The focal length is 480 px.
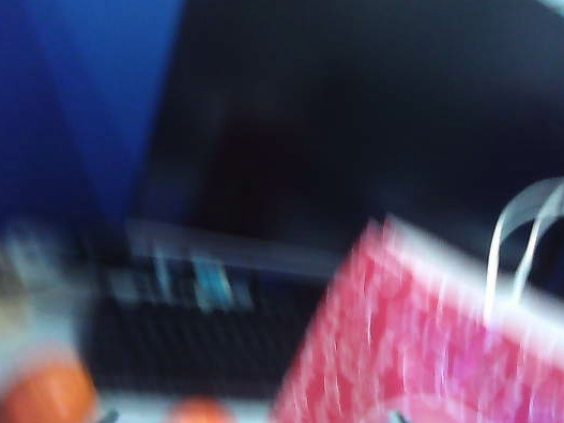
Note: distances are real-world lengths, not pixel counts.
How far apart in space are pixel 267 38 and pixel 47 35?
11.41 inches

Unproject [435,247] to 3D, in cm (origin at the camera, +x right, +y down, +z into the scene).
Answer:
(19.6, 4.7, 61.4)

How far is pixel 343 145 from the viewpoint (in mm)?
501

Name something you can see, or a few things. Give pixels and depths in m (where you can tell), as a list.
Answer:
- dark keyboard [196,329]: 0.545 m
- bag [465,382]

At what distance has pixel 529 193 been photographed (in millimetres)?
631

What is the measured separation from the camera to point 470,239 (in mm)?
631

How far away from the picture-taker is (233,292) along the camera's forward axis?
0.67m

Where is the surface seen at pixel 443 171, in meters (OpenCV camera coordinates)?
(0.190, -0.047, 0.565)

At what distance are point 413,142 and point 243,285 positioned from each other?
32.4 cm

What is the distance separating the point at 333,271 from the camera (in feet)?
1.87

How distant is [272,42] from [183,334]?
316 millimetres

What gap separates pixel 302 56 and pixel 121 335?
0.33 m

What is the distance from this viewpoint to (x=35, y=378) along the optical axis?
0.37m

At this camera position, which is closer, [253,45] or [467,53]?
[253,45]

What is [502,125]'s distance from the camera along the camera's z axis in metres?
0.57

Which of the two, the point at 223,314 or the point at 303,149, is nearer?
the point at 303,149

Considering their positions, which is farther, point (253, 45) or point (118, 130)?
point (118, 130)

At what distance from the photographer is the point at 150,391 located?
47.4 centimetres
